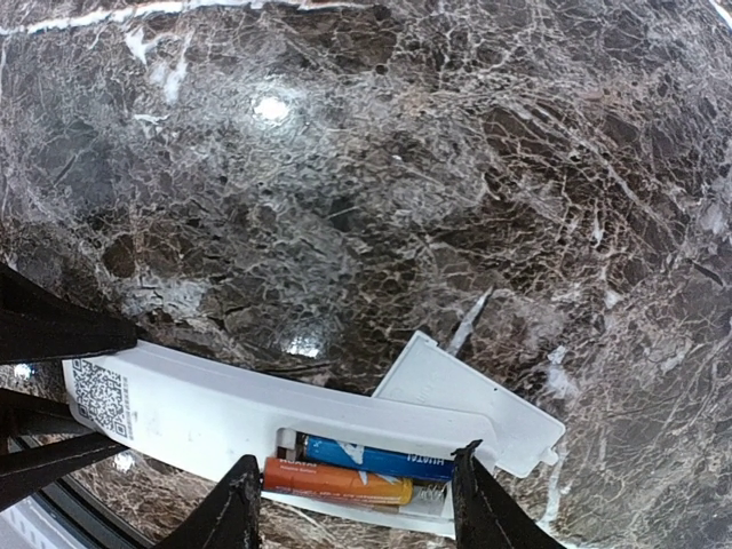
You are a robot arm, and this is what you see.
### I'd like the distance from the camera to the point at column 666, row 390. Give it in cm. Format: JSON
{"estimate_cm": 10.4}

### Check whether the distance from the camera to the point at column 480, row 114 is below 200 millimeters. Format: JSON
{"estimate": true}

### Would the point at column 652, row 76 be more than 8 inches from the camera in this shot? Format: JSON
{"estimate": false}

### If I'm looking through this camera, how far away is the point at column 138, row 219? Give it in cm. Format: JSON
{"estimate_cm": 12.3}

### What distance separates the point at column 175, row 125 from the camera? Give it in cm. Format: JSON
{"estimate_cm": 11.7}

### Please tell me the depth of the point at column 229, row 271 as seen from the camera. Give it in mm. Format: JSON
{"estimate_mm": 120}

